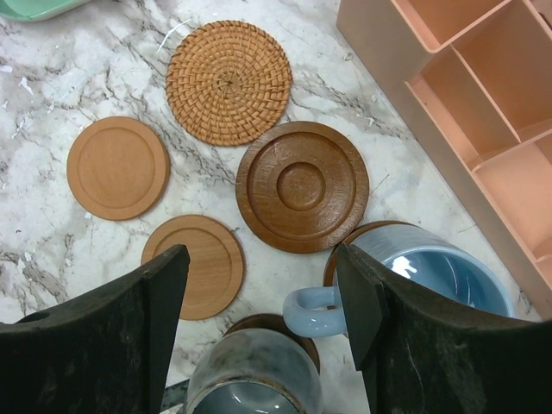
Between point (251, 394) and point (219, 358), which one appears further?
point (251, 394)

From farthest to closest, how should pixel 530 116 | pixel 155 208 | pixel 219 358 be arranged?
pixel 155 208 > pixel 530 116 > pixel 219 358

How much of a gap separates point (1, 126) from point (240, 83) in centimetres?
22.0

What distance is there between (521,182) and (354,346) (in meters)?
0.219

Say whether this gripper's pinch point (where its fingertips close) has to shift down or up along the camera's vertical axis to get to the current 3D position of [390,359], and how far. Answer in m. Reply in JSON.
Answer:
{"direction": "down", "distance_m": 0.019}

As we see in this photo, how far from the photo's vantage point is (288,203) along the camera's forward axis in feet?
0.931

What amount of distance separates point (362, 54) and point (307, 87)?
0.051m

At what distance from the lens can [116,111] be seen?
29.7 centimetres

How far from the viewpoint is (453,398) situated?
61mm

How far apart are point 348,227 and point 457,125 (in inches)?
4.70

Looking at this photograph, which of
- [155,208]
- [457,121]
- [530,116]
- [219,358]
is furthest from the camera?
[155,208]

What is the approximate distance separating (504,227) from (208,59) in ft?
0.878

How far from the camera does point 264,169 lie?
0.924 ft

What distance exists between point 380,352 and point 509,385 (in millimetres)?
46

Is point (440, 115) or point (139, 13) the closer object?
point (440, 115)

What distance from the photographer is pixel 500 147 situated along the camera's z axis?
0.792 feet

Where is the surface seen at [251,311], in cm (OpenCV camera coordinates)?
(-2.3, 8.9, 29.2)

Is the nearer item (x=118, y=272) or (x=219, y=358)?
(x=219, y=358)

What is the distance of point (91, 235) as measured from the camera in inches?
11.74

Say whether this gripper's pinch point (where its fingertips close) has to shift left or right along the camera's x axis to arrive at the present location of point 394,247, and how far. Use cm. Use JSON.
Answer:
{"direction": "right", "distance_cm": 7.7}

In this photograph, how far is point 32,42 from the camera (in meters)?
0.300

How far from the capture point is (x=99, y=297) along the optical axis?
88 millimetres

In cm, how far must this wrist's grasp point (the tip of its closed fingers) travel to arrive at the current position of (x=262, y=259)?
14.4

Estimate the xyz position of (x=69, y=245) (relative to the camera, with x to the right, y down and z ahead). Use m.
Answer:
(-0.185, 0.033, 0.299)

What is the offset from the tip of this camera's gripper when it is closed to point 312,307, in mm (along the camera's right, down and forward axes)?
(34, 57, 111)

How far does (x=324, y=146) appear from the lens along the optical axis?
280mm

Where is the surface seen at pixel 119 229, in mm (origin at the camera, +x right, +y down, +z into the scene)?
(-139, 19, 297)
